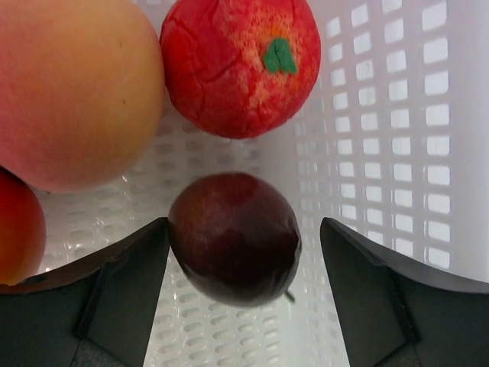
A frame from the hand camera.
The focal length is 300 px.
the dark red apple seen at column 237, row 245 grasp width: 5 cm.
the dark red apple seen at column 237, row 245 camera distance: 11 cm.
